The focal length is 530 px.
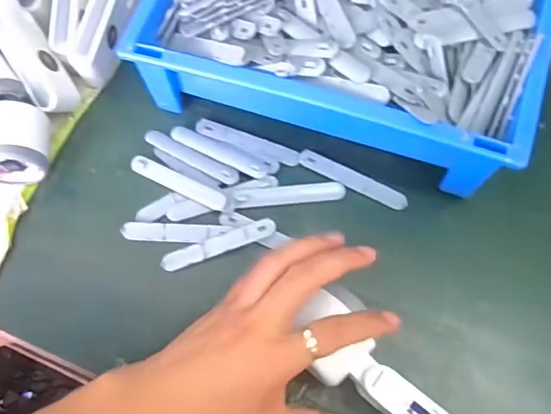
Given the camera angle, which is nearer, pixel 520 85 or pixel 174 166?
pixel 520 85

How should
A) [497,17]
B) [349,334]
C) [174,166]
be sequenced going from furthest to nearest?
[174,166]
[497,17]
[349,334]

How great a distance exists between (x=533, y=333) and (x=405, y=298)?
9.9cm

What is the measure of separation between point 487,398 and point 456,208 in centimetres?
14.7

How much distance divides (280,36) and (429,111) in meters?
0.125

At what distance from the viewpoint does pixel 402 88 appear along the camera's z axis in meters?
0.383

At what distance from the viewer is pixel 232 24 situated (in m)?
0.409

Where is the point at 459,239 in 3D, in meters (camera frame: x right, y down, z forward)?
(0.148, 0.026, 0.435)

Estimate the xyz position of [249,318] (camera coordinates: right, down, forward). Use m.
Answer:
(-0.017, 0.071, 0.335)

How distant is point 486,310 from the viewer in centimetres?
42.0

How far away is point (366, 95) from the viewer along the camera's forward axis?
386 mm

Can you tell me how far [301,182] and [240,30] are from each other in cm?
13.3

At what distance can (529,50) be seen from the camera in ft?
1.280

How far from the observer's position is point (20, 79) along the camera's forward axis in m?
0.441

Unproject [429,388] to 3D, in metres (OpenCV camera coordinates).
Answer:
(0.112, 0.132, 0.391)

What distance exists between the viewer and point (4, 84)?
437 millimetres

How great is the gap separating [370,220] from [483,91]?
0.127 metres

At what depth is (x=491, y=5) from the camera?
1.327 feet

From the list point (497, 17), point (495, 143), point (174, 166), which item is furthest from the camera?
point (174, 166)

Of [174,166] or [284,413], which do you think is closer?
[284,413]

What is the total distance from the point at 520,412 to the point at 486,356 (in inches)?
1.69

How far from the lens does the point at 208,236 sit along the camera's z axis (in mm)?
430

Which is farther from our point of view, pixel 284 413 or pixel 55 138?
pixel 55 138
